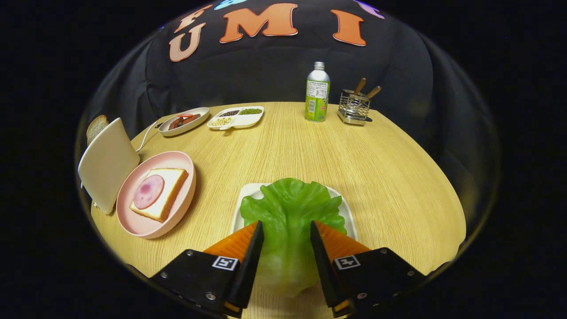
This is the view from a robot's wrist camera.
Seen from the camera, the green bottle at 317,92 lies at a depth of 33.4 centimeters.
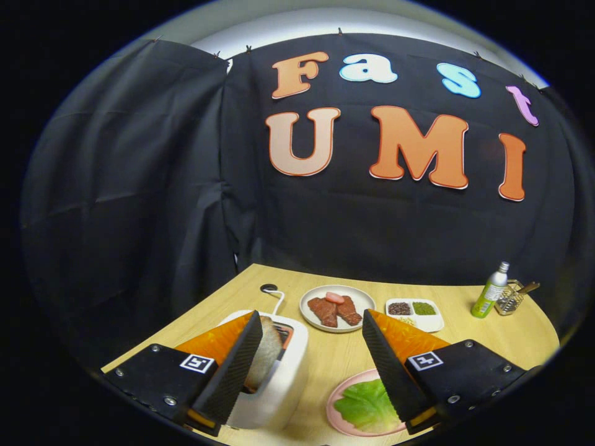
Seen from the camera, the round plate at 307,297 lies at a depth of 53.6 centimeters.
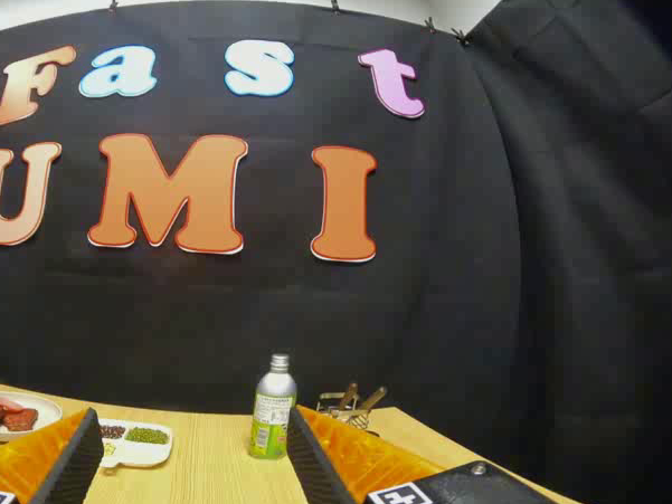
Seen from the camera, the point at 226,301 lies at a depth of 77.2 centimeters.
